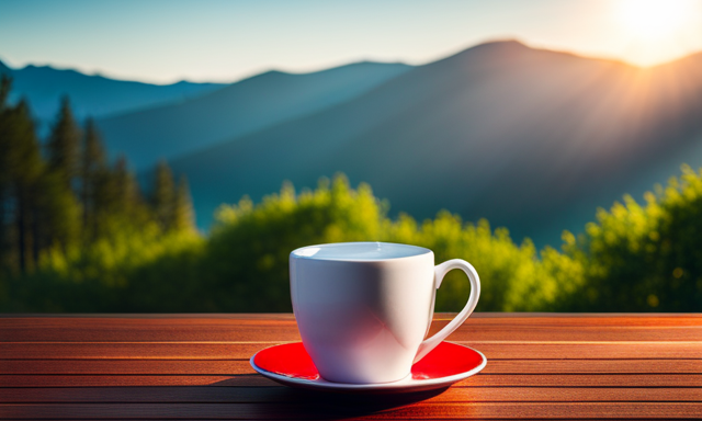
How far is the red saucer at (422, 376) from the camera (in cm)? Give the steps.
Edges: (251, 366), (485, 366)
Actual span ≈ 28.0 cm
Span in pixels = 485 − 251 = 234 px
Focal length ≈ 560 px
Depth = focal length × actual span / span in pixels = 560 × 28.0 / 234 = 67.0 cm
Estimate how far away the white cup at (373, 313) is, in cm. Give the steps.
Edges: (290, 295), (480, 295)
Actual span ≈ 20.3 cm
Span in pixels = 480 − 290 = 190 px
Depth = focal length × actual span / span in pixels = 560 × 20.3 / 190 = 59.8 cm
